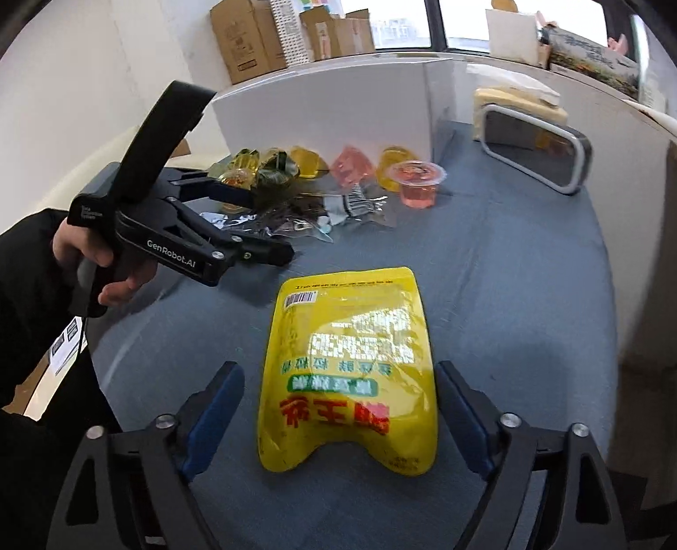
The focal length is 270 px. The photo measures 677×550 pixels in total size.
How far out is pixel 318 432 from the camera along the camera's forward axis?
0.10m

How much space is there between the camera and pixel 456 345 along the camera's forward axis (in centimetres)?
12.9

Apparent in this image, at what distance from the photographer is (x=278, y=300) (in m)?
0.16

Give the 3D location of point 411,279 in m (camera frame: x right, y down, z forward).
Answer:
(0.039, 0.002, 0.144)

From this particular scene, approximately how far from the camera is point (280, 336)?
130mm

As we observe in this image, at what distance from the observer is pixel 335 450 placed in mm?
105

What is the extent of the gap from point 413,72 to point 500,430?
0.25 metres

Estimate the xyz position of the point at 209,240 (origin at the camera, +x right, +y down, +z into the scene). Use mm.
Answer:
(-79, -22, 153)

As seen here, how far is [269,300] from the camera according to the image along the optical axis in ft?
0.58

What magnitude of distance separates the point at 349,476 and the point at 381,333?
67 millimetres

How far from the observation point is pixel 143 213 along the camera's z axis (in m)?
0.13

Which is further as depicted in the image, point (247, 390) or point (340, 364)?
point (247, 390)

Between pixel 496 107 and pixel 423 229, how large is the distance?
0.20 m

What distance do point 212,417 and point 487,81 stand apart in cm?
59.8

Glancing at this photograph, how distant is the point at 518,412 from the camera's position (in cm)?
9.7

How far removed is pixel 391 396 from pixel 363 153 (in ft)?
0.79

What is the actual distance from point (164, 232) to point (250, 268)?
0.08 meters

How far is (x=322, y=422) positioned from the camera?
9.8 centimetres

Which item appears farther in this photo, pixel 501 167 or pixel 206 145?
pixel 206 145

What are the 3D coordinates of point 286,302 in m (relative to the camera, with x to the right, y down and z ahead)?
(-0.028, 0.015, 0.146)

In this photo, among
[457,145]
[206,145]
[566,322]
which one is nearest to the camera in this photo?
[566,322]

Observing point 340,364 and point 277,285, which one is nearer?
point 340,364

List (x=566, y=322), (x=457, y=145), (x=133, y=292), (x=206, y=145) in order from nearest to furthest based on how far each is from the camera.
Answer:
(x=566, y=322) → (x=133, y=292) → (x=457, y=145) → (x=206, y=145)
